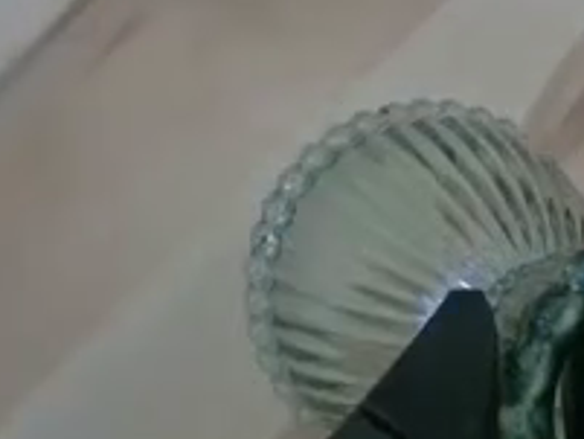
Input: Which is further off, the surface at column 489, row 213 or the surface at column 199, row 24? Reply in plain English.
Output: From the camera's viewpoint, the farther of the surface at column 489, row 213 and the surface at column 199, row 24 is the surface at column 199, row 24.
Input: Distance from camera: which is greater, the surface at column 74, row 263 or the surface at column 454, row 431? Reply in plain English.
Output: Of the surface at column 74, row 263 and the surface at column 454, row 431, the one sitting further away is the surface at column 74, row 263.
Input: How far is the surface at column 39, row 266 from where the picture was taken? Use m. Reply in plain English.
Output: Measured from the camera, the surface at column 39, row 266 is 0.209m away.
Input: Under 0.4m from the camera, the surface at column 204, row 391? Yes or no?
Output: yes
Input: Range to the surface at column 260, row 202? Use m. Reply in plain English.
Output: From the viewpoint of this photo, the surface at column 260, row 202 is 0.224m away.
